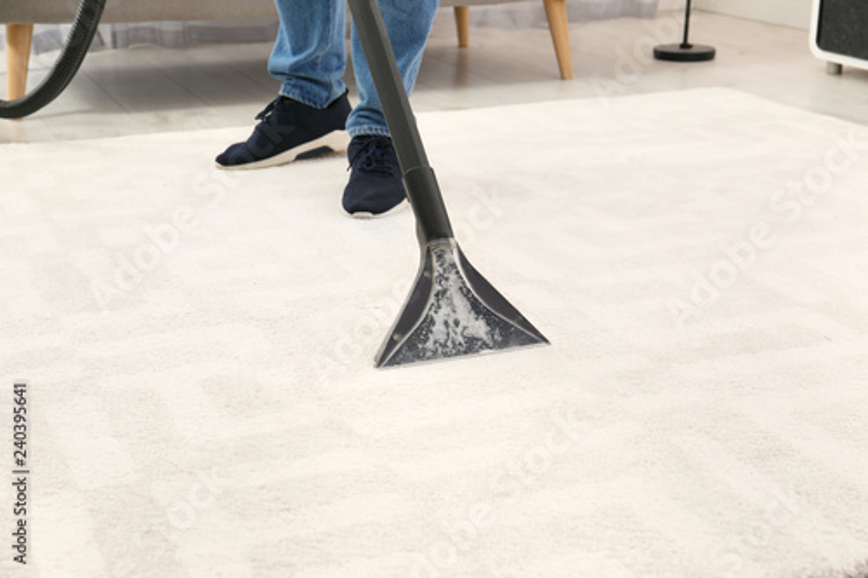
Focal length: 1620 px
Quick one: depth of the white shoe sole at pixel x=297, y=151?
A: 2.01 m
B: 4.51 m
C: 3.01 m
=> C
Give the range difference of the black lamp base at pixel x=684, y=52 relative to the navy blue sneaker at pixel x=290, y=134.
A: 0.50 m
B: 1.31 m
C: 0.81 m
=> B
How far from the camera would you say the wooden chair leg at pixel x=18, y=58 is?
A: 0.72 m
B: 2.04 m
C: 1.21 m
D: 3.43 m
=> D
